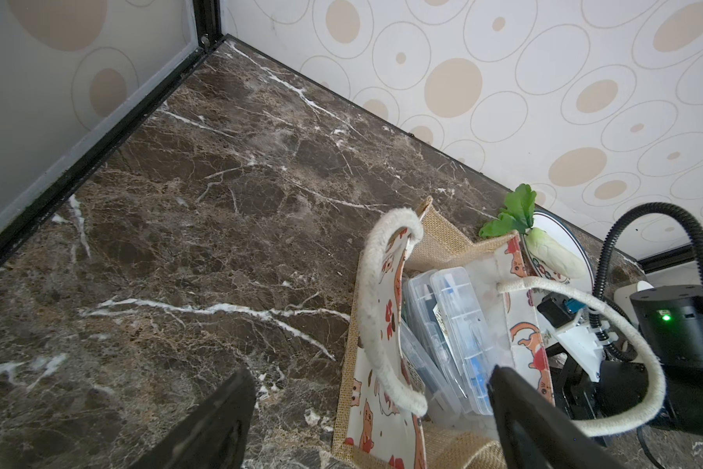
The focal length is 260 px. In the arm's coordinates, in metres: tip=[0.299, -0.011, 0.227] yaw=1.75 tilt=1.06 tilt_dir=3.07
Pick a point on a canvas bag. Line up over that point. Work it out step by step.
Canvas bag: at (381, 434)
Spot straight below the gripper: (283, 394)
Offset right in the image ≈ 0.075 m
Offset up in the image ≈ -0.028 m
Image right, in the arm's axes = (cos(yaw), sin(yaw)) = (cos(1.75), sin(1.75)) = (-0.178, 0.984)
Image up, in the arm's axes = (-sin(yaw), cos(yaw)) = (-0.984, -0.178)
Move = offset right × image right + offset up × image up = 0.075 × (-0.178, 0.984) + (-0.028) × (-0.984, -0.178) = (0.014, 0.079) m
Target = tip + move = (0.299, -0.011) + (0.014, 0.079) = (0.313, 0.068) m
Distance to move = √(0.014² + 0.079²) = 0.080 m
Lined up already (within 0.02 m)? 0.080 ≥ 0.02, so no
